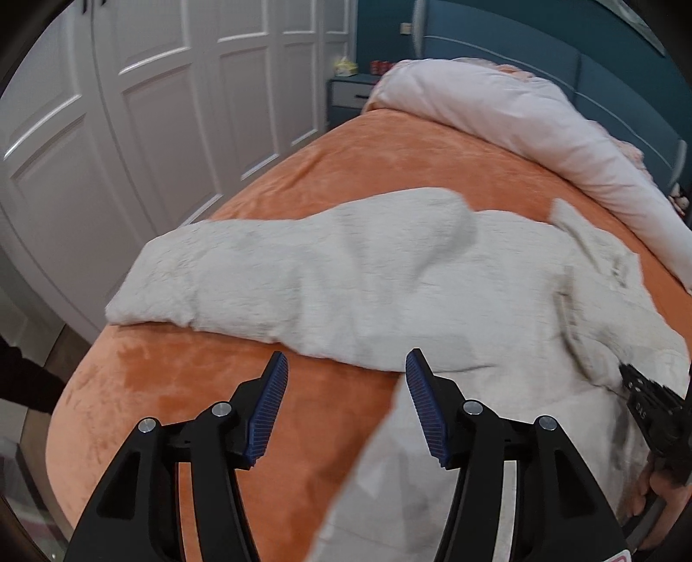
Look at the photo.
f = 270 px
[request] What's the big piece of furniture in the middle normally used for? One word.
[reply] Sleeping
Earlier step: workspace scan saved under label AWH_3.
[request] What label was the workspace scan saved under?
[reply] The workspace scan was saved under AWH_3.
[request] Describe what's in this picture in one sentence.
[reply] Two black gripper fingers reach over a bed with an orange cover and a crumpled white cloth on it, with white paneled doors on the left and a blue headboard at the back.
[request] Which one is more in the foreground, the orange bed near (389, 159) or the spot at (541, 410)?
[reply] The spot at (541, 410).
